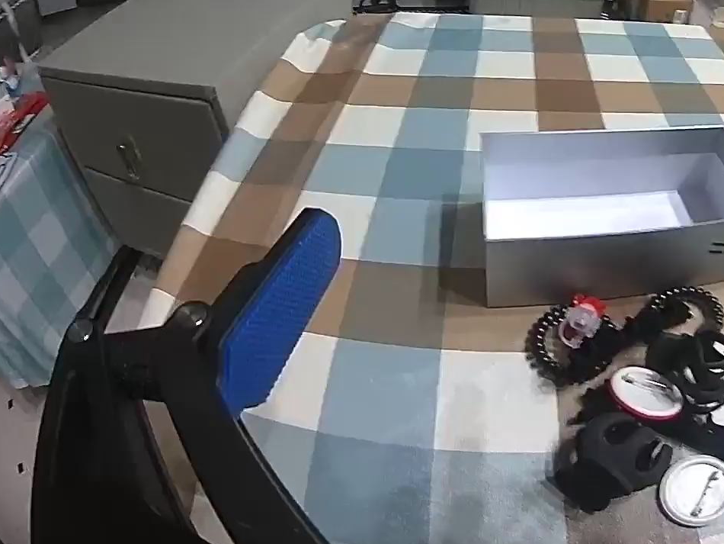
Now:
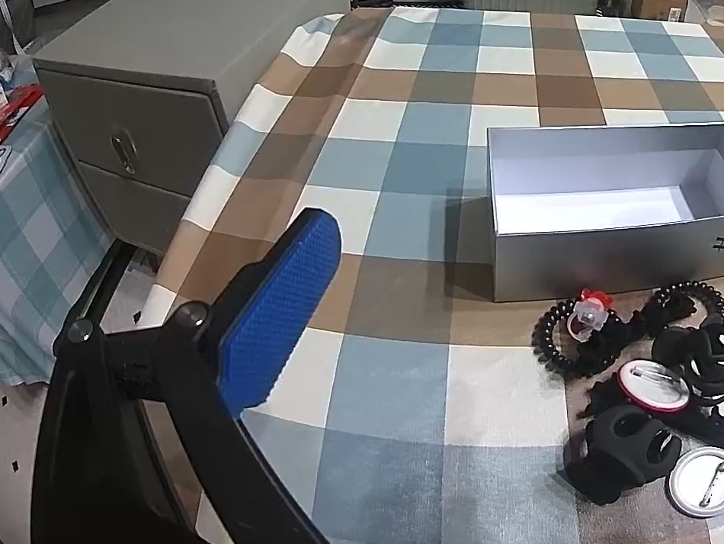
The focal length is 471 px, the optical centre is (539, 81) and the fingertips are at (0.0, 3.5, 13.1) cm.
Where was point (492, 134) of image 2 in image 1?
[487, 139]
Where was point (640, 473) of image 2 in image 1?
[628, 482]
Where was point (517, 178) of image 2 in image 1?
[512, 182]
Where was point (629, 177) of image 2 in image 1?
[627, 181]
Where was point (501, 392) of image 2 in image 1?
[493, 398]
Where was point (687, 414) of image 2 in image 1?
[679, 422]
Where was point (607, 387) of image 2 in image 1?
[598, 393]
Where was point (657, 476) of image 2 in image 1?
[647, 484]
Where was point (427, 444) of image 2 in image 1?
[419, 448]
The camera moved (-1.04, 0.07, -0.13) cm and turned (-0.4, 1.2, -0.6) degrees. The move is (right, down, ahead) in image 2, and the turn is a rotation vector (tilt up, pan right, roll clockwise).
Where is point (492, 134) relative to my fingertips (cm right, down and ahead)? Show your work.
Match in image 1: (487, 139)
Lens distortion: small
Corrected for the turn = (487, 139) rotated by (0.4, -1.2, 0.6) degrees = (476, 135)
Disparity in x = 476 - 492 = -16 px
Pixels from centre = 476 - 539 = -63 px
Depth = (focal length * move right - pixels from centre * move ahead) / disparity = (471 * (-1.04) - (-63) * (-0.13)) / (-16) = (-489.84 - 8.19) / (-16) = -498.03 / (-16) = 31.1 cm
Right of the camera = (x - centre x) * depth / focal length = (492 - 539) * 31.1 / 471 = -3.1 cm
Down from the camera = (y - centre y) * depth / focal length = (134 - 81) * 31.1 / 471 = 3.5 cm
Offset = (right, down, depth) - fingertips = (-3.1, 3.5, 31.1) - (0.0, 3.5, 13.1) = (-3.1, 0.0, 18.0) cm
If I closed now, would that point be between the fingertips? no
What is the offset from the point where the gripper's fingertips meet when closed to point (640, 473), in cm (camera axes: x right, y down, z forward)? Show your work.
Match in image 1: (628, 482)
Lens distortion: too large to triangulate
Depth by eye ≈ 14.1 cm
Right of the camera ≈ 4.2 cm
Down from the camera ≈ 16.2 cm
Offset = (right, down, depth) - fingertips = (4.2, 16.2, 14.1) - (0.0, 3.5, 13.1) = (4.2, 12.7, 1.0) cm
If I closed now, would that point be between the fingertips? no
